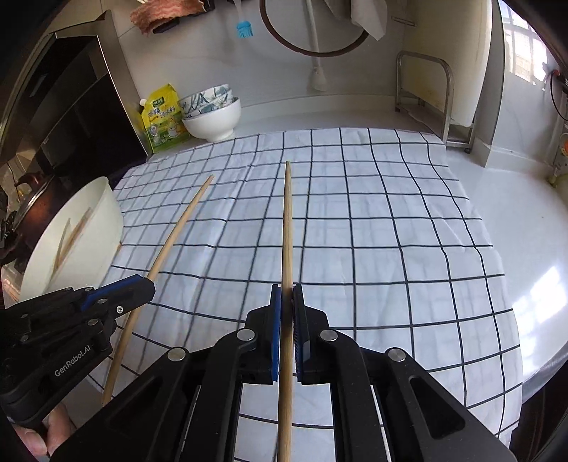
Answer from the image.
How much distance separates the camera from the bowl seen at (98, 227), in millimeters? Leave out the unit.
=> 209
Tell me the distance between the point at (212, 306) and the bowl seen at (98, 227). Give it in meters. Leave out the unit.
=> 0.196
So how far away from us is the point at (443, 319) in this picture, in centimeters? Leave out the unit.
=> 13.8
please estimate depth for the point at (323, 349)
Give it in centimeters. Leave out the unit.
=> 7.3
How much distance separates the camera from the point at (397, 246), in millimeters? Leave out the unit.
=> 191
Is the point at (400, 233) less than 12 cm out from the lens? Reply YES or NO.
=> NO
